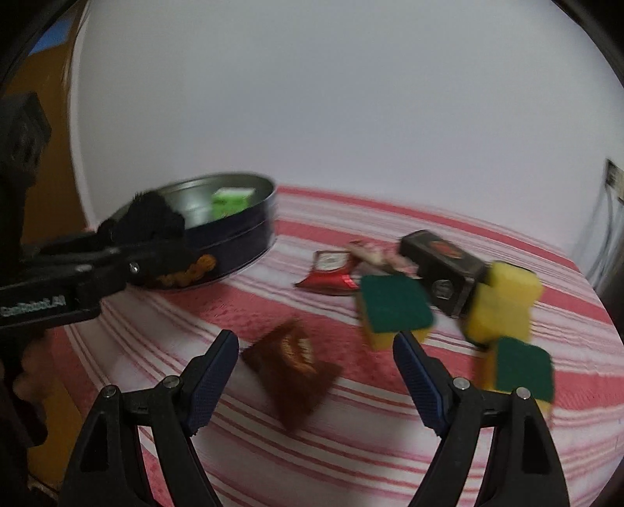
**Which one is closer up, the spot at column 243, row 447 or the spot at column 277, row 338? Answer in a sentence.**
Pretty sure it's the spot at column 243, row 447.

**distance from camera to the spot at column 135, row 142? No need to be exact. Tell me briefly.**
595 mm or so.

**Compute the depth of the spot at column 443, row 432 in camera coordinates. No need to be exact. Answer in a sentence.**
It's roughly 57 mm from the lens.

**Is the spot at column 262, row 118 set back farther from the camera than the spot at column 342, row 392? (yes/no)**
yes

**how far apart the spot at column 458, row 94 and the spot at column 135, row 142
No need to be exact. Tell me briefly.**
Best guess: 958 mm.

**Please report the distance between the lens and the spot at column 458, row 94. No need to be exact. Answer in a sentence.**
That's 321 mm.

